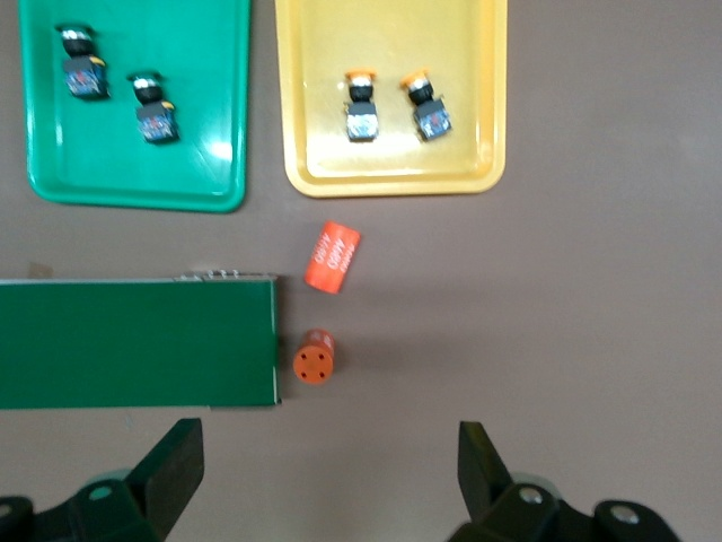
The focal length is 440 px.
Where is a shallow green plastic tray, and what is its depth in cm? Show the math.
Pixel: (88, 153)
Opposite edges: (25, 106), (245, 106)
Size in the image = 245 - 25 = 220 px
True size: about 25.3 cm
Distance = focal length * true size / size in the image = 440 * 25.3 / 220 = 50.6 cm
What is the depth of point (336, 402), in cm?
59.1
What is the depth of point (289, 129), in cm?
52.7
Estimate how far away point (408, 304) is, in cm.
57.5
